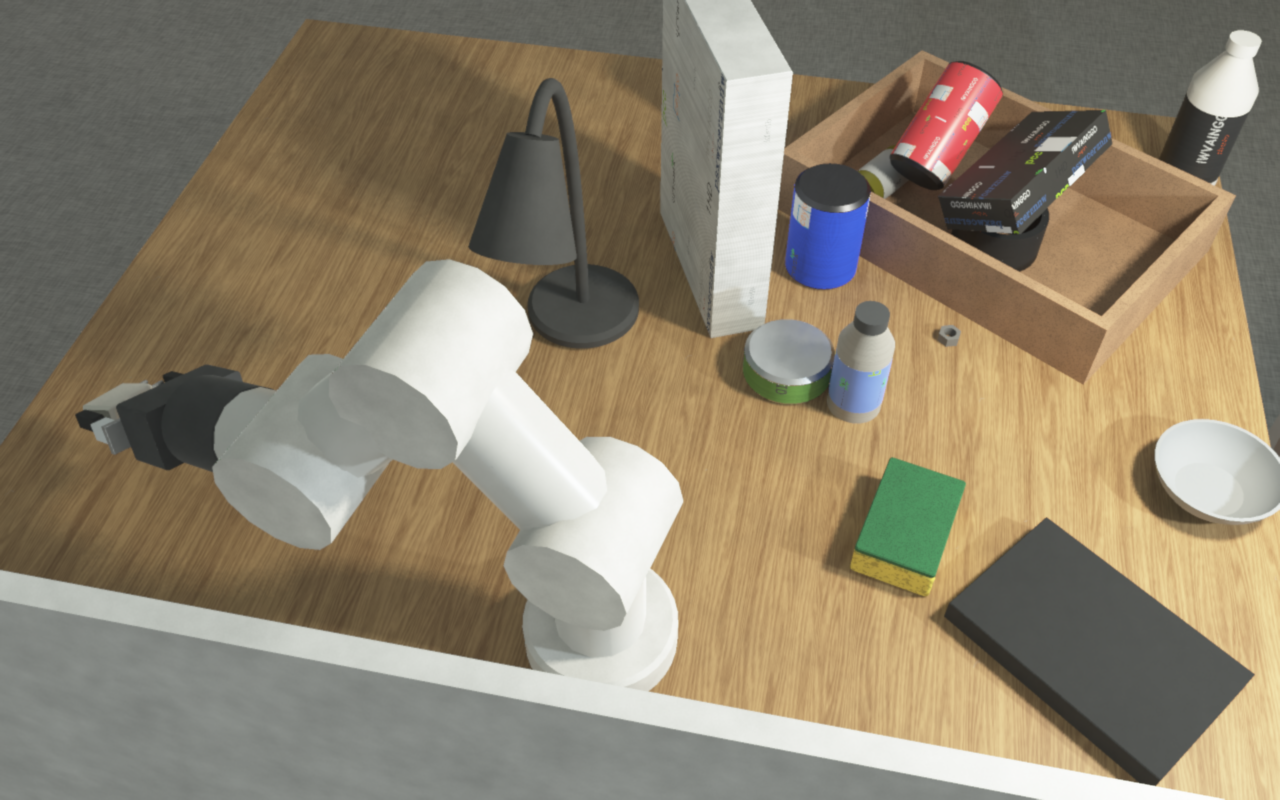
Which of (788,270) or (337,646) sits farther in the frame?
(788,270)

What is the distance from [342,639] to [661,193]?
68.2 cm

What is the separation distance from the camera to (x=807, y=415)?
108.6cm

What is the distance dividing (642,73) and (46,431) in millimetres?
795

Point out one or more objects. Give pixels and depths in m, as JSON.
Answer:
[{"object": "box", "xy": [1025, 171], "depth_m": 1.135}]

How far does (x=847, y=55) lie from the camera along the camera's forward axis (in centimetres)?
295.0

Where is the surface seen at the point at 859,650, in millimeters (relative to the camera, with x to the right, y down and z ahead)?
(175, 200, 927)

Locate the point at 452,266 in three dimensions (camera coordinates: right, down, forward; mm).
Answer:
(-120, -86, 746)

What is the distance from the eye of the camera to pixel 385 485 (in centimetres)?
103.5

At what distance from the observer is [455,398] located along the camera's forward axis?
70.3 cm

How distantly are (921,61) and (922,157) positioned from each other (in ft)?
0.638

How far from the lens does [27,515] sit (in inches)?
39.96

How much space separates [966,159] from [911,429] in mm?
414

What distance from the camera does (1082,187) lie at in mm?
1283

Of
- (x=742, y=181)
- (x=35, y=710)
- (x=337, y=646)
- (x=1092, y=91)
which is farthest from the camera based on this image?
(x=1092, y=91)

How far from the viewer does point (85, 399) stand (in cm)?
110.2

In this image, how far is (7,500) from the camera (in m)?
1.025

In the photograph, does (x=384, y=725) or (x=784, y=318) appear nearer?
(x=384, y=725)
